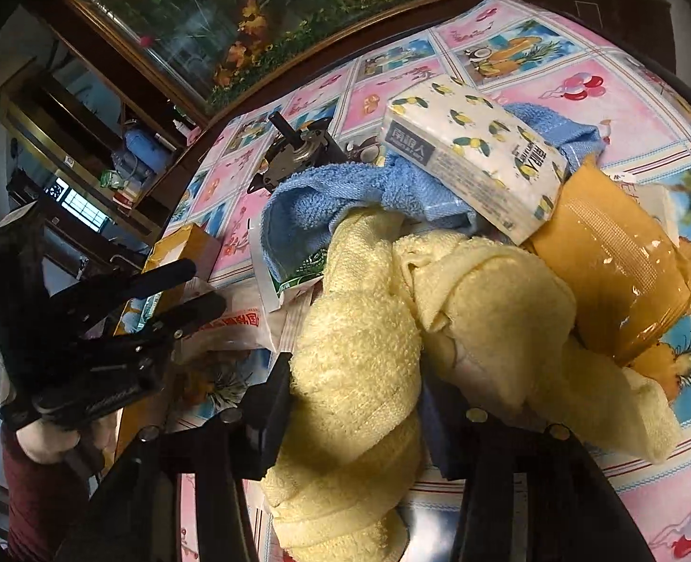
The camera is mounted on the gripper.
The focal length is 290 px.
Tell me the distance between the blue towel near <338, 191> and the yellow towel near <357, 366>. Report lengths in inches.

~3.0 inches

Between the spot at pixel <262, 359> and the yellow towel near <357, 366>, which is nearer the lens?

The yellow towel near <357, 366>

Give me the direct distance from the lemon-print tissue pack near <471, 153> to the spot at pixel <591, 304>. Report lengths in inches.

~2.7 inches

